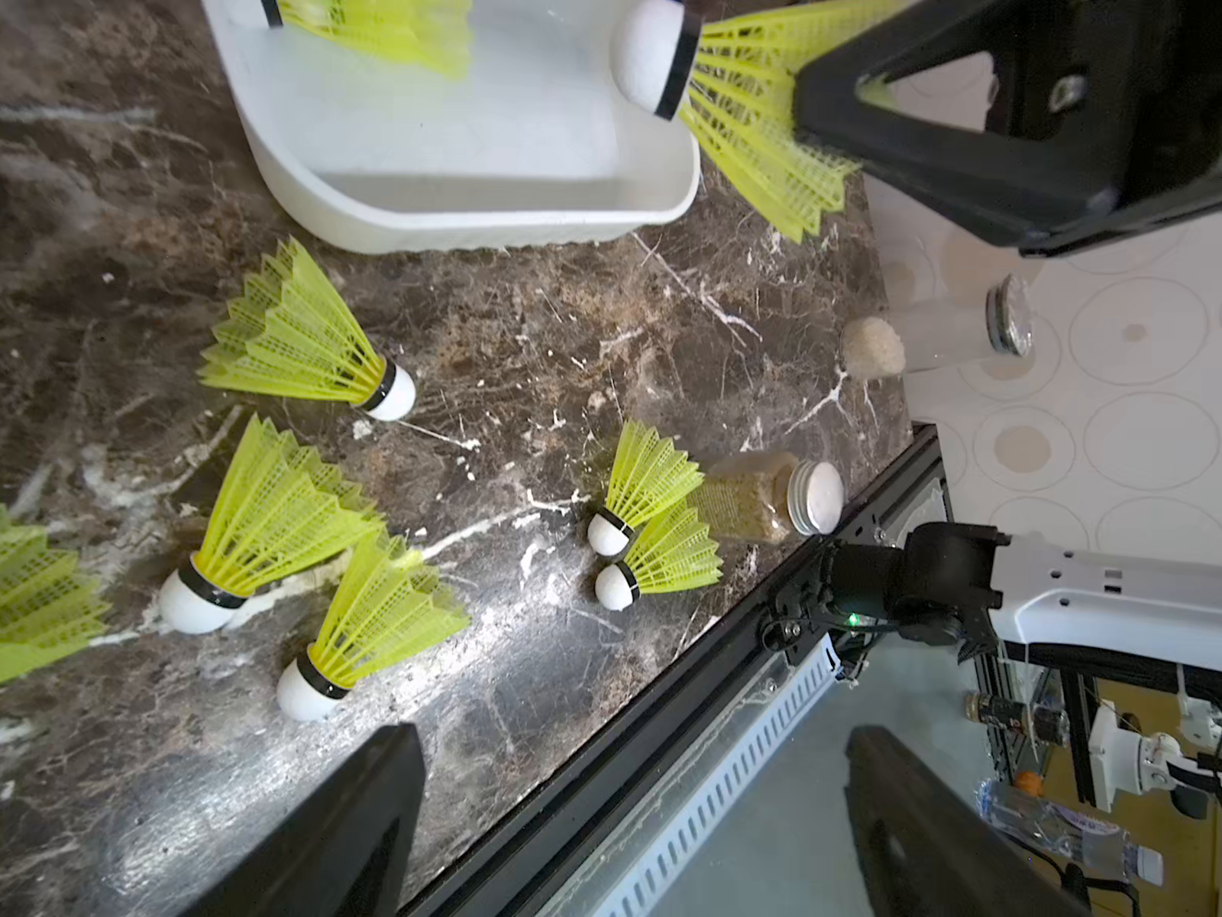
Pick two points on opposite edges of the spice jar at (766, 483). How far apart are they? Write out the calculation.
Real size ≈ 5.6 cm
Opposite edges: (766, 452), (766, 542)
Apparent size = 542 - 452 = 90 px
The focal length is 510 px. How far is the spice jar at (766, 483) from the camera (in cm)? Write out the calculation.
Distance from the camera = focal length * real size / apparent size = 510 * 5.6 / 90 = 31.7 cm
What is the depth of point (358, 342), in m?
0.23
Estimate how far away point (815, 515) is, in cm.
30.6
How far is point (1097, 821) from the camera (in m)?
0.64
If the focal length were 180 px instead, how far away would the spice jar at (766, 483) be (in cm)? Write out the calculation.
Distance from the camera = focal length * real size / apparent size = 180 * 5.6 / 90 = 11.2 cm
